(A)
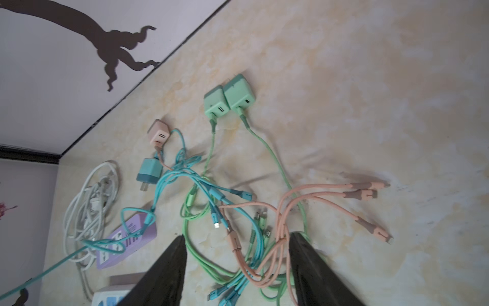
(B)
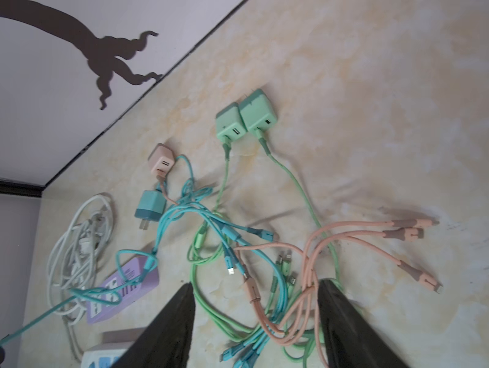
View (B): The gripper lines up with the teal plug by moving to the left.
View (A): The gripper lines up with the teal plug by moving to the left.
